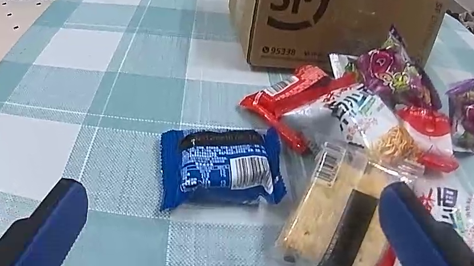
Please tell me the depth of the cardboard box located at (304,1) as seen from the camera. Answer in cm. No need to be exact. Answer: 37 centimeters
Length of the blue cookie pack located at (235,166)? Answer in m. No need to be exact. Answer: 0.09 meters
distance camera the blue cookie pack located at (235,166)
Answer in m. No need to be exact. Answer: 0.25 meters
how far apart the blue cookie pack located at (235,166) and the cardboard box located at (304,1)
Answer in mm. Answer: 204 millimeters
